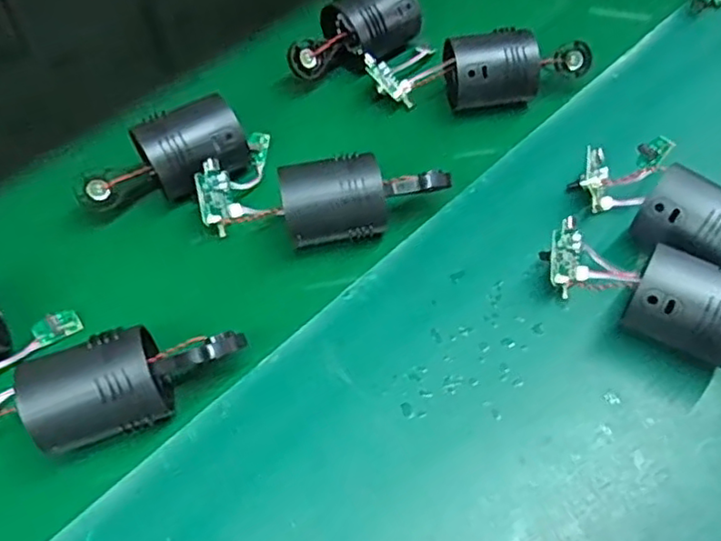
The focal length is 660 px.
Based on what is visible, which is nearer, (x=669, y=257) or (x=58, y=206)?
(x=669, y=257)

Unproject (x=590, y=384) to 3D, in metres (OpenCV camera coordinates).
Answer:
(0.139, 0.069, 0.381)

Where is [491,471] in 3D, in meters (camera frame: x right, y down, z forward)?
(0.073, 0.112, 0.356)

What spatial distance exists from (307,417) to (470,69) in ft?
0.936

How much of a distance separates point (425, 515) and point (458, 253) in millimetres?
177

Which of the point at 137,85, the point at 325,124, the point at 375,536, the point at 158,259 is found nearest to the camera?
the point at 375,536

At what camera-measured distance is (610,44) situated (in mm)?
702

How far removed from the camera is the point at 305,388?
15.45 inches

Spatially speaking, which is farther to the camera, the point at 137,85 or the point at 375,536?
the point at 137,85

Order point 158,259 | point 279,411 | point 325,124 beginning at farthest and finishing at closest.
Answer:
point 325,124 > point 158,259 > point 279,411

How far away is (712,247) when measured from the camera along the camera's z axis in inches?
15.47

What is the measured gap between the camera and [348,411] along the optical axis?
0.383 m

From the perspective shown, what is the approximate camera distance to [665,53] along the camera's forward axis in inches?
21.49

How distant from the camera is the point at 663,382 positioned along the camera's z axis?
0.376m

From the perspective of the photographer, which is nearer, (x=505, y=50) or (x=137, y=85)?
(x=505, y=50)

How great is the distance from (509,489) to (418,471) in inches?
2.02

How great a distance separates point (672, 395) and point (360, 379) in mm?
188

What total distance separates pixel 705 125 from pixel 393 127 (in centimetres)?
25.8

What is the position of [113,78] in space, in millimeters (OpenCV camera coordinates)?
(-329, -256, 937)

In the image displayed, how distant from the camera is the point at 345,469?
0.364 metres

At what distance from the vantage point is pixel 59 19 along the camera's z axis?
84.8cm

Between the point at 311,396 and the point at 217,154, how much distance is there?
191 mm

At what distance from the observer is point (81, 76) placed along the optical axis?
0.915 meters
